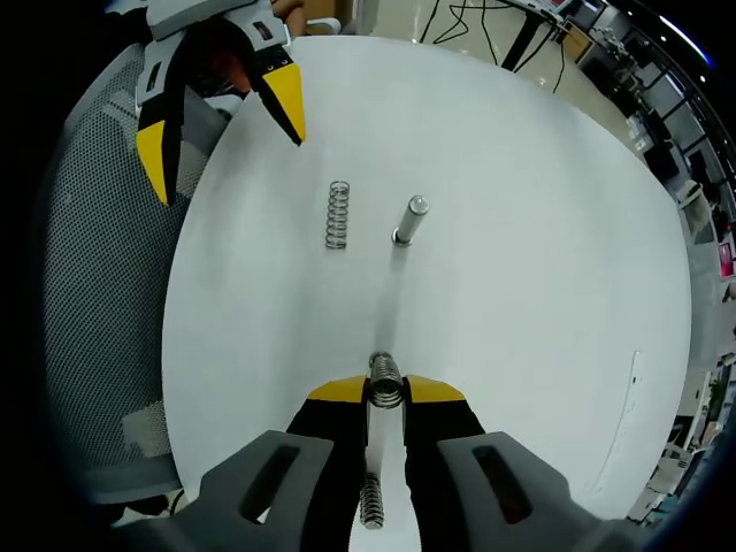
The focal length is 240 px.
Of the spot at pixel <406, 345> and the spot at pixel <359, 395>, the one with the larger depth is the spot at pixel <406, 345>.
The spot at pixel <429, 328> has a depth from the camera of 7 inches.
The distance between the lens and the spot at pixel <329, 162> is 8 inches.
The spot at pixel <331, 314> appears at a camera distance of 7 inches.
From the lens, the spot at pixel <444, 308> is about 7 inches away.
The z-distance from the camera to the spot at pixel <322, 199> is 7 inches.
